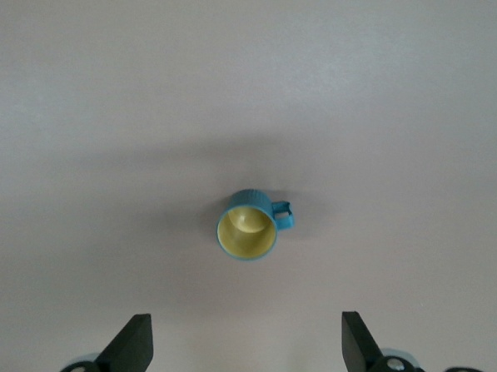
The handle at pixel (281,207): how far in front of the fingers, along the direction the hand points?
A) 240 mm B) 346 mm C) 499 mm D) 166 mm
B) 346 mm
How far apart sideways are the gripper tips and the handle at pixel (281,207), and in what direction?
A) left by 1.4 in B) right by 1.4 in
B) right by 1.4 in
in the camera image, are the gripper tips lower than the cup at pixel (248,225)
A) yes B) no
A) yes
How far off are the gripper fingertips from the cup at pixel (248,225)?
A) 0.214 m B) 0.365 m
B) 0.365 m
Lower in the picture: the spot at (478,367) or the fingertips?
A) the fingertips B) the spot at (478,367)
B) the spot at (478,367)
